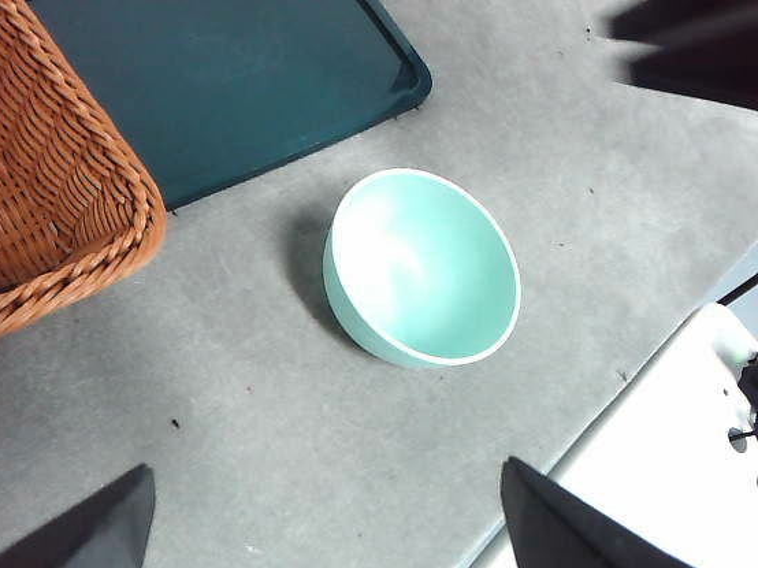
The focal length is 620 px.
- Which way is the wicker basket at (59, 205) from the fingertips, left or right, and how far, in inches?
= left 5.4
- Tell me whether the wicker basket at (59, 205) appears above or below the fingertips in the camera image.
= above
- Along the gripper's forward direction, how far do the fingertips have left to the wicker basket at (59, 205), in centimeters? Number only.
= 20.8
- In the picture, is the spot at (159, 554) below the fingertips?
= yes
